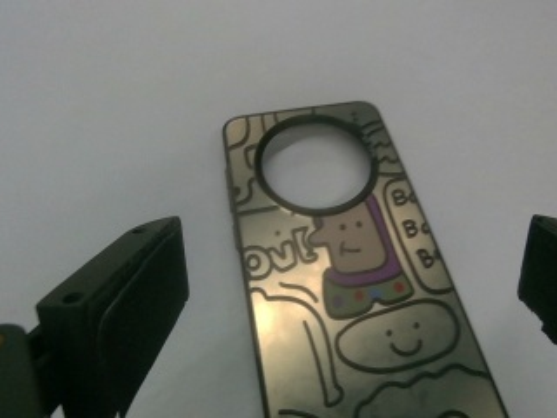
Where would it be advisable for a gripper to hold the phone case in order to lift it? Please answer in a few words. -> By its long side edges.
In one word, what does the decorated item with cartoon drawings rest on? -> Surface
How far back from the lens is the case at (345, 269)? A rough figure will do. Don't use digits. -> six inches
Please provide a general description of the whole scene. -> A phone case with a metallic sheen, cartoon drawings and a large round opening near one end lies on a plain, pale background. Black gripper fingers are visible at the left and right edges of the view.
